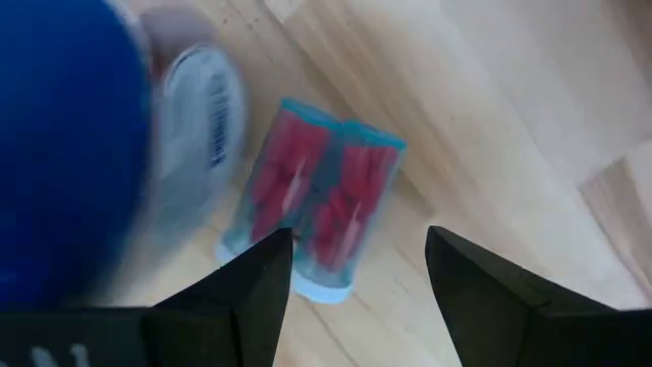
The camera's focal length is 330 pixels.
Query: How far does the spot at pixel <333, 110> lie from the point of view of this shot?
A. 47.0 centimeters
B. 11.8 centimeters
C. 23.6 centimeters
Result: B
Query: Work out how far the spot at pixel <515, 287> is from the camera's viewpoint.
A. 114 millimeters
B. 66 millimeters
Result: B
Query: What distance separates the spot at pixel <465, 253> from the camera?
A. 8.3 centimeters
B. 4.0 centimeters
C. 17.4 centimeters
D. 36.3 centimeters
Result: A
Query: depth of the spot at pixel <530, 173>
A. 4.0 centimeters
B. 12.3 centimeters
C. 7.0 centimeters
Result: B
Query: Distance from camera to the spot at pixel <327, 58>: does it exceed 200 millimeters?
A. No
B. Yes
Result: A
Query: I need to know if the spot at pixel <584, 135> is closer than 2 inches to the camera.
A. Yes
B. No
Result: B
